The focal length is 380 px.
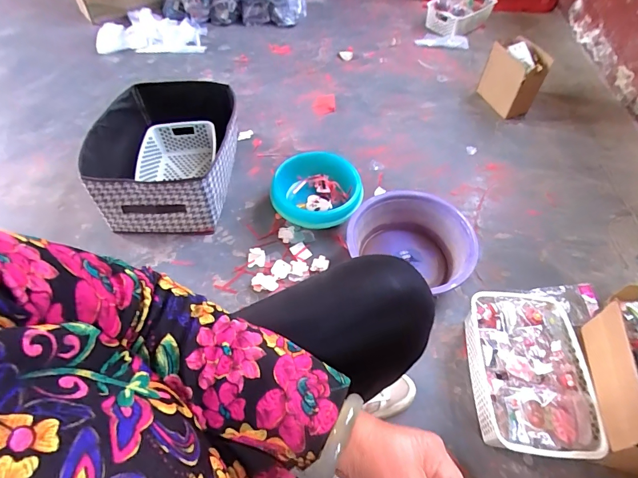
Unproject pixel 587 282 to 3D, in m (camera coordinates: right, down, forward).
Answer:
(0.658, 0.106, 0.923)

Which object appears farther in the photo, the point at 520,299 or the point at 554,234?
the point at 554,234

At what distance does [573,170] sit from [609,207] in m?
0.15

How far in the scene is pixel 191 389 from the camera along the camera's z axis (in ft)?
0.97

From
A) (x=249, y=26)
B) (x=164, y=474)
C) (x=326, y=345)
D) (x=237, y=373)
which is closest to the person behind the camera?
(x=164, y=474)

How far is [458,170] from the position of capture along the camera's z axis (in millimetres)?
1151

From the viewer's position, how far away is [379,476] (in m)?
0.27

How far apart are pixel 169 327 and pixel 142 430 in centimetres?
11.7

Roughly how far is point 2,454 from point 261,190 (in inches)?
38.52

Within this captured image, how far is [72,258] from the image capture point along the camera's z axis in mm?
266

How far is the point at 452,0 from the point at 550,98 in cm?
59.3

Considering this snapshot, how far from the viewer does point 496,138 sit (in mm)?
1227

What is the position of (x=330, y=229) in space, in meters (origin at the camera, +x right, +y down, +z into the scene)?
(0.030, -0.025, 1.007)

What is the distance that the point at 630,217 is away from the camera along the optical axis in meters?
1.06

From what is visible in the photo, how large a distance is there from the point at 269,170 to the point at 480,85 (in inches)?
32.30

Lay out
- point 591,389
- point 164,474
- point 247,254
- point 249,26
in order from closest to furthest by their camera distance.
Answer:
point 164,474, point 591,389, point 247,254, point 249,26

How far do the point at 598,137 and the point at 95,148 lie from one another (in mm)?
1577

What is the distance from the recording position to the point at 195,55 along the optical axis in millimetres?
1654

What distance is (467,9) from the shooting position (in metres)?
1.60

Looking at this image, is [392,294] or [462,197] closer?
[392,294]

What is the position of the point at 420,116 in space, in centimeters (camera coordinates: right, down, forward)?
(35.4, -43.0, 131.5)

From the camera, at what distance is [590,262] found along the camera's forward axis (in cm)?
96.0
